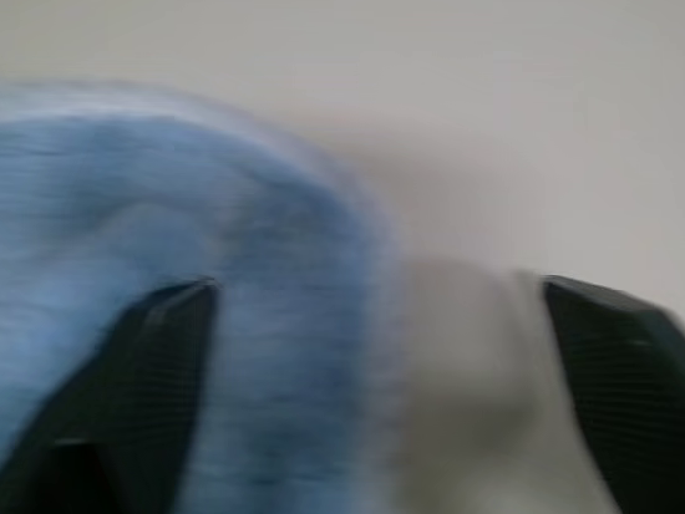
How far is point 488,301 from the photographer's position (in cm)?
10.5

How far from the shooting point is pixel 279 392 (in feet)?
0.290

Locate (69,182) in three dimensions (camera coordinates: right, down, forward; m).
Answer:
(-0.054, -0.015, 0.095)

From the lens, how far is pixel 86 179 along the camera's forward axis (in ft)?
0.315

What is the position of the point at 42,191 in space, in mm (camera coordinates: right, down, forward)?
(-59, -13, 95)

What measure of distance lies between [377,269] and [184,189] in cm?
4.2

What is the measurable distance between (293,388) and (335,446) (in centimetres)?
1.3

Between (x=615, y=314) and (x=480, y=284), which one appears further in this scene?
(x=480, y=284)

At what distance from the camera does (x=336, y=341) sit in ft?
0.300

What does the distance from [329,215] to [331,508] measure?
54 mm

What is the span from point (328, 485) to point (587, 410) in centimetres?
4.4

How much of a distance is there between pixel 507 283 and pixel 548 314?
0.036 ft

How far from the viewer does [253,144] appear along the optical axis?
107mm

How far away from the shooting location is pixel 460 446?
3.60 inches

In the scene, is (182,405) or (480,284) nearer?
(182,405)

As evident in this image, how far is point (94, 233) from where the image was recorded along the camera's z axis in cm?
9.4

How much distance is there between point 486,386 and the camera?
0.310 feet

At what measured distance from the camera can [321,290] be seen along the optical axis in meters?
0.095

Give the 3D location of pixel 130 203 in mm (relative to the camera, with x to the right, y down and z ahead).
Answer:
(-42, -11, 97)
